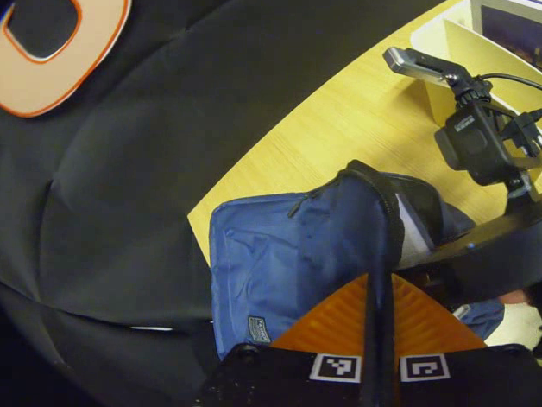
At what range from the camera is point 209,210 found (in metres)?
0.647

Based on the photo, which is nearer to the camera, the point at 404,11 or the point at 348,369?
the point at 348,369

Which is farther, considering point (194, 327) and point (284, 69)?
point (194, 327)

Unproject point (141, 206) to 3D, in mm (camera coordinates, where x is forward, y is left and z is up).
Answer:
(570, 293, -16)

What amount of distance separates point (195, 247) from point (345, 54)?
0.643 meters

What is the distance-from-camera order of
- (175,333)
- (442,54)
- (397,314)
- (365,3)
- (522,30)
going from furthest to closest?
1. (175,333)
2. (365,3)
3. (442,54)
4. (522,30)
5. (397,314)

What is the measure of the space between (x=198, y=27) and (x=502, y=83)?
1.531ft

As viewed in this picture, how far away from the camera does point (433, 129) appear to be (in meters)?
0.395

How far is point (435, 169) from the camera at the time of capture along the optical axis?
1.227ft

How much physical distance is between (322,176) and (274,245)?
195mm

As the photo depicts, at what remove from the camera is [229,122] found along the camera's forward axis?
53.3 centimetres

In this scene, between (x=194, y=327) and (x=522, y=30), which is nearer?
(x=522, y=30)

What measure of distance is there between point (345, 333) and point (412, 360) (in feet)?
0.100

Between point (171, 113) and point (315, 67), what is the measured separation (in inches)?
12.31

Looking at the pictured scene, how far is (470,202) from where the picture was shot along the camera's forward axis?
326 mm

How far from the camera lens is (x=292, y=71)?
1.620ft

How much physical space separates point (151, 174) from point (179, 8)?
34.7 centimetres

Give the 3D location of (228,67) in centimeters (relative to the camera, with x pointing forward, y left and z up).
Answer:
(42.3, 9.2, 25.4)

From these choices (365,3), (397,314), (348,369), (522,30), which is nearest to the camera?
(348,369)

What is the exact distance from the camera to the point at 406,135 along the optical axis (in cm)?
42.2

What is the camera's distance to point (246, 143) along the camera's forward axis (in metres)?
0.606

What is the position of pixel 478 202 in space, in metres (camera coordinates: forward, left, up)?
(0.318, -0.296, -0.007)

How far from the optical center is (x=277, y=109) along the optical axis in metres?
0.567
